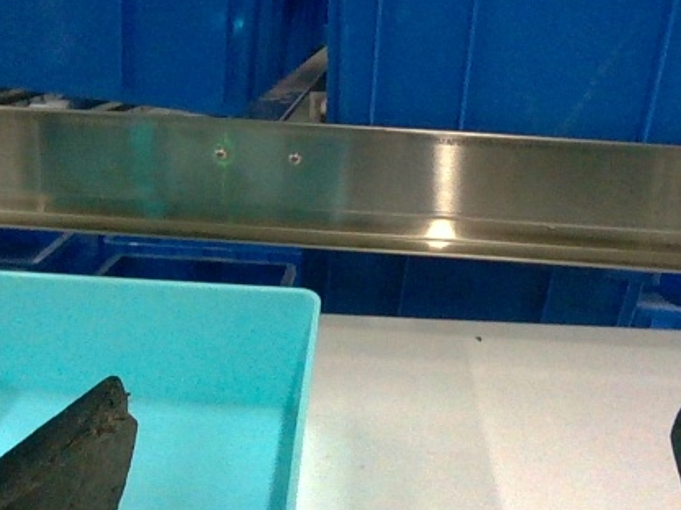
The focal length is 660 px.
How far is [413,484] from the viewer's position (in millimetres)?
421

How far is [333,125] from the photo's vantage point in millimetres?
479

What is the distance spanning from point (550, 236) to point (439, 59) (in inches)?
6.29

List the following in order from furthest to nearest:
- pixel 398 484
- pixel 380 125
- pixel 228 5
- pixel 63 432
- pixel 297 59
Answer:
pixel 297 59, pixel 228 5, pixel 380 125, pixel 398 484, pixel 63 432

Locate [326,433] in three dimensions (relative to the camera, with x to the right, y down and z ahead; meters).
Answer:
(-0.010, 0.123, 0.451)

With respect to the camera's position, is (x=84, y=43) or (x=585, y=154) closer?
(x=585, y=154)

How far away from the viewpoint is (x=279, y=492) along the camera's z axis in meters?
0.407

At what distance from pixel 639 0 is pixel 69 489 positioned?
0.481 m

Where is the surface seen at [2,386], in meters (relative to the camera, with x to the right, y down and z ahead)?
(-0.237, 0.093, 0.460)

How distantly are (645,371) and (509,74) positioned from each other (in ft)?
0.870

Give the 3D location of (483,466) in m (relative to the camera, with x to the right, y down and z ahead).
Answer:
(0.095, 0.141, 0.437)

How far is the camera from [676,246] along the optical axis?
1.638 feet

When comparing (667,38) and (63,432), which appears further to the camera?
(667,38)

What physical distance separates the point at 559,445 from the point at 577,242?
15.4cm

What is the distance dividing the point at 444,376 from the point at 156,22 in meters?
0.412

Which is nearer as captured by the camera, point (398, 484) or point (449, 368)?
point (398, 484)

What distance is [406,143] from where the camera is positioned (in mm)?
481

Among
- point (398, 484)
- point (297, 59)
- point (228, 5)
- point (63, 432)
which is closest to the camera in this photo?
point (63, 432)

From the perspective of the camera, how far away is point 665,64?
465mm

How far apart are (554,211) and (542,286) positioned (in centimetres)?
26.9

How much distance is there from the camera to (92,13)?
61.1 centimetres

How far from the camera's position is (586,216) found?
0.495 m

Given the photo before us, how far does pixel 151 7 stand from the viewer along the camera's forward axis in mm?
602
